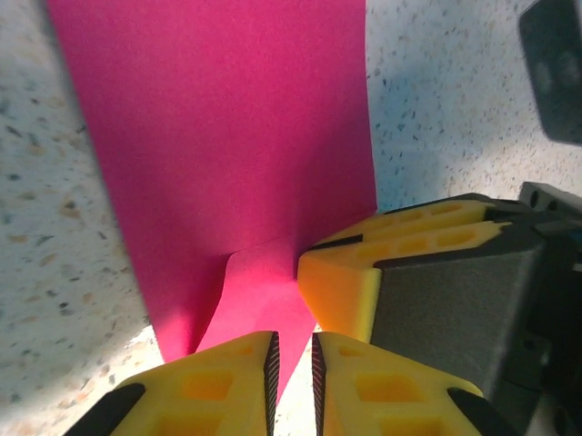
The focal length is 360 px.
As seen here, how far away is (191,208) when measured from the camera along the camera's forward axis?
10.0cm

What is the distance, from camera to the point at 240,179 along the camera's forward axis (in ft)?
0.354

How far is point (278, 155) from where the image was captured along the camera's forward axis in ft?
0.376

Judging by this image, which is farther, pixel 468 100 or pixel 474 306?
pixel 468 100

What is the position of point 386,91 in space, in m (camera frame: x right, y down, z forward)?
(0.038, -0.050, 0.140)

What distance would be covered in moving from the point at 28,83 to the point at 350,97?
9.6cm

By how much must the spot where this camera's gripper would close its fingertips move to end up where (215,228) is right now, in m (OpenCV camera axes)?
(-0.024, -0.031, 0.013)

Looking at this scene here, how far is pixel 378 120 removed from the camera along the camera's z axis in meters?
0.140

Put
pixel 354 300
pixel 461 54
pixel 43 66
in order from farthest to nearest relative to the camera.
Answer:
pixel 461 54
pixel 354 300
pixel 43 66

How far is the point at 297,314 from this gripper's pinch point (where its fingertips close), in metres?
0.042

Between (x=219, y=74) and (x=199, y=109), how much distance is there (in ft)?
0.038

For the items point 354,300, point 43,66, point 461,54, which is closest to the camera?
point 43,66

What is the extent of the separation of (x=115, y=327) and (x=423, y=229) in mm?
98

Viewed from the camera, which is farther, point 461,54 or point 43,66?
point 461,54

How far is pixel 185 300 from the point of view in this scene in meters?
0.105

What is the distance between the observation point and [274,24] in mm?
104

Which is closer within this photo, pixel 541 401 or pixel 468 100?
pixel 541 401

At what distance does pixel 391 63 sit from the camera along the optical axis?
0.453ft

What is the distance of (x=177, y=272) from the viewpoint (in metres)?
0.101

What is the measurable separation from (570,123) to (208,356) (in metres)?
0.120

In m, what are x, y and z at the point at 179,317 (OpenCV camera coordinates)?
(-0.033, 0.030, 0.105)

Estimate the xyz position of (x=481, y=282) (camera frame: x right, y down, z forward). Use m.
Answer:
(0.045, 0.015, 0.083)

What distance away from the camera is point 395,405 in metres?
0.057

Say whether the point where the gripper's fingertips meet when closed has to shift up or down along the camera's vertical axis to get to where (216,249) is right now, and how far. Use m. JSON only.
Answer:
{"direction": "up", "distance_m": 0.025}

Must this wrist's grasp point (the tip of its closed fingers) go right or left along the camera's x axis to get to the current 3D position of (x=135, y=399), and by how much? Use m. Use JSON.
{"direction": "left", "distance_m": 0.027}

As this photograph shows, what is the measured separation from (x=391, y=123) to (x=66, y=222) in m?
0.120
